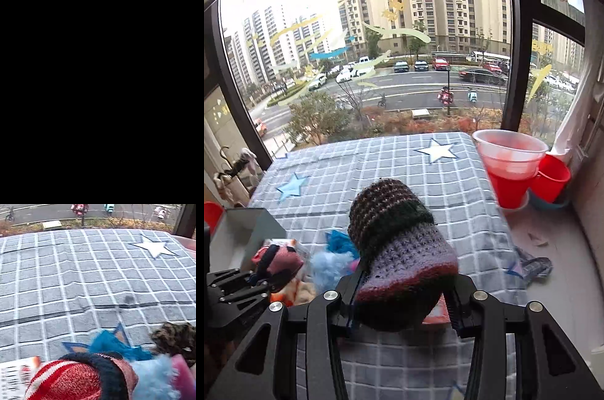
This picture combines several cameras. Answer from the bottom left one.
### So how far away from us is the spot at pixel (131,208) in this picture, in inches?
The camera is 41.0 inches from the spot at pixel (131,208).

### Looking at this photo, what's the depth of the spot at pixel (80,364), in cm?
About 9.5 centimeters.

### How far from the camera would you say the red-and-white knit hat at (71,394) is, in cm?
That's 8.4 centimeters.

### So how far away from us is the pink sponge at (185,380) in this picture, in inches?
8.0 inches, roughly.

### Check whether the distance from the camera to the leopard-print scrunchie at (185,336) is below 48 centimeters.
Yes

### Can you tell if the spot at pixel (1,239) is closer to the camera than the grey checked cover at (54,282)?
No

